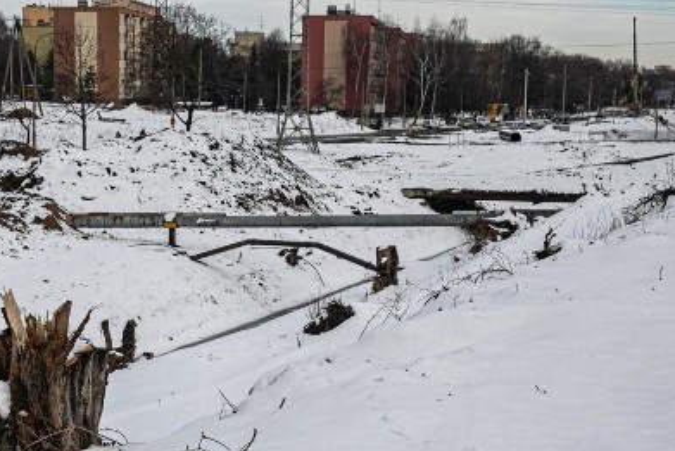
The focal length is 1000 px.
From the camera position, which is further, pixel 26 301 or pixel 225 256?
pixel 225 256

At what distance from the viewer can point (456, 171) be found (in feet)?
155

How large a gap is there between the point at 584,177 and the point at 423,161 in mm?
10761

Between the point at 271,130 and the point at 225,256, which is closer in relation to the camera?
the point at 225,256

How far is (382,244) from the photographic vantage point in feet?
99.3

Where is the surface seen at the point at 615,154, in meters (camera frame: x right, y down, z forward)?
(13.74, -3.42, 53.25)

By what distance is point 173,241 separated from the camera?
26228 millimetres

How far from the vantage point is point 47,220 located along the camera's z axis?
2690cm

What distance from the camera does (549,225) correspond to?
76.2 ft

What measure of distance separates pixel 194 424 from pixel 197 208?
80.0 ft

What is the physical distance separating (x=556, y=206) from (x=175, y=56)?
134 feet

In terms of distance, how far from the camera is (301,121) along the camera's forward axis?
7087 centimetres

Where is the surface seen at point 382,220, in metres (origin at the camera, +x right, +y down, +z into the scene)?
(1.26, -0.13, 29.67)

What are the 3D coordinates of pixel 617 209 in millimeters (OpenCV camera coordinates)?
(6249, -297, 23915)

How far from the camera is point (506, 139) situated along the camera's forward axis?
6510cm

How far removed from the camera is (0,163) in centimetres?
3271

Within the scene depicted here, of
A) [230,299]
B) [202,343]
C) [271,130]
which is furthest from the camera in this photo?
[271,130]

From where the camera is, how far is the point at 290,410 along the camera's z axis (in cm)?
780

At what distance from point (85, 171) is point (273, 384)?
81.9 ft

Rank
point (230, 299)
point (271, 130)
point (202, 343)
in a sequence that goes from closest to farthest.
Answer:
point (202, 343) → point (230, 299) → point (271, 130)

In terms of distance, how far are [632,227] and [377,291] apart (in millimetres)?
4965

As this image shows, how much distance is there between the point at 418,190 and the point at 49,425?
33.2 m

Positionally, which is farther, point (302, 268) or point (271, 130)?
point (271, 130)
